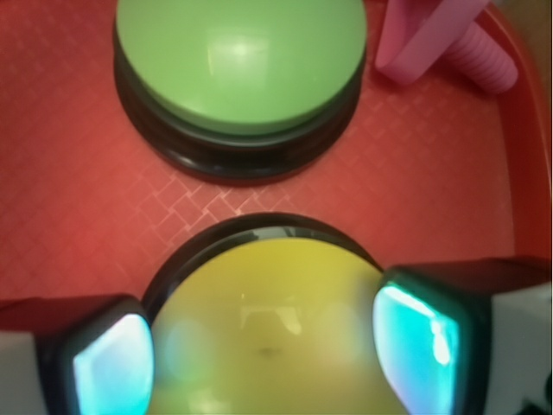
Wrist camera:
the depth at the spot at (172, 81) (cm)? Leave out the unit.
7.1
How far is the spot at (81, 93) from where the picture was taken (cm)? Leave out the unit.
10.0
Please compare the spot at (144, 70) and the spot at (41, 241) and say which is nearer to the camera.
spot at (144, 70)
